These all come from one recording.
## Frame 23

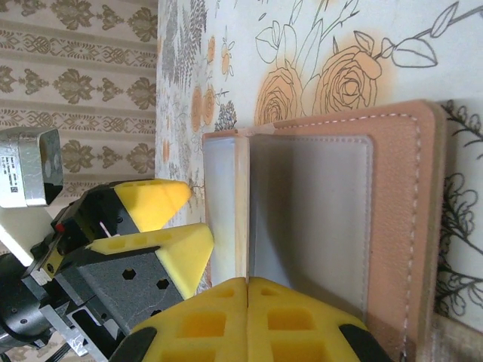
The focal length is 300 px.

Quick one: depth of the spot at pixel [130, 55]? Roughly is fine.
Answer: Estimated at 0.62m.
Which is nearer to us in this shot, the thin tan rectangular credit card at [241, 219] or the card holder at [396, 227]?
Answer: It's the card holder.
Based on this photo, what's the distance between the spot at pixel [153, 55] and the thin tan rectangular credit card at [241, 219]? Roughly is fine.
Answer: Approximately 0.61m.
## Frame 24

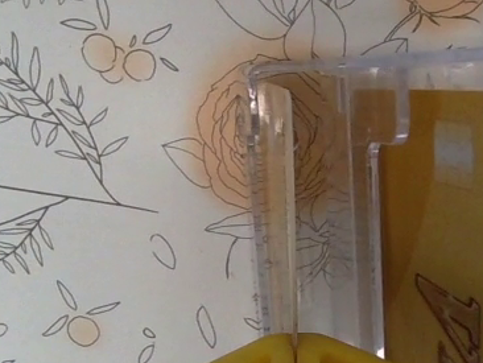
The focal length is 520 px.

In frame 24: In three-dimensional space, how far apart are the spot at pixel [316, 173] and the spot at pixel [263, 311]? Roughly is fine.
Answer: Approximately 0.04m.
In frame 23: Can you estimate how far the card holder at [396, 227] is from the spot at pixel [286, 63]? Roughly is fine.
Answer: Roughly 0.08m in a straight line.
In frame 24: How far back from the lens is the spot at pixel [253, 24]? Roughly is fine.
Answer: It's about 0.13m away.
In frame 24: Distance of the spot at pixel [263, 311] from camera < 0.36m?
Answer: Yes
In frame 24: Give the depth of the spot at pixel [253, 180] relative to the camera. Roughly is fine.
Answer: Around 0.14m.
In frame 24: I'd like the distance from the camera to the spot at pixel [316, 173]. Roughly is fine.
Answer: The spot at pixel [316, 173] sits about 0.13m away.
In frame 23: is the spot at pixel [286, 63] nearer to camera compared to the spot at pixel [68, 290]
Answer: Yes
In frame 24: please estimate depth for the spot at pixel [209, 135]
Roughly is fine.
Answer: The spot at pixel [209, 135] sits about 0.13m away.
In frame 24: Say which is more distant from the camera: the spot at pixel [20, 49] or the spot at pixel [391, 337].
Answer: The farther one is the spot at pixel [20, 49].
